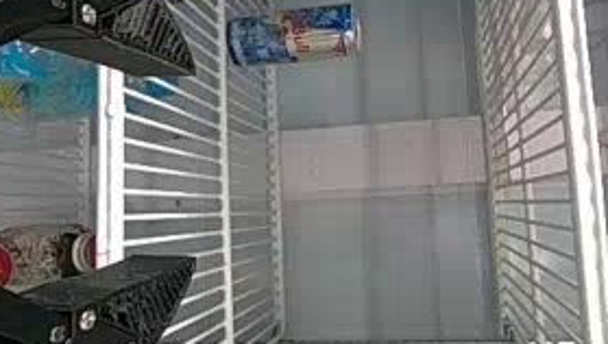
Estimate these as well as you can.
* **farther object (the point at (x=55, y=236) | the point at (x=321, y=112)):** The point at (x=321, y=112)
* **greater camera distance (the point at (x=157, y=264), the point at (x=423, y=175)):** The point at (x=423, y=175)
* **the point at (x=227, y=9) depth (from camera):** 49.8 cm
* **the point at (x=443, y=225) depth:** 58.8 cm
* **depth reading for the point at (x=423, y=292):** 59.1 cm
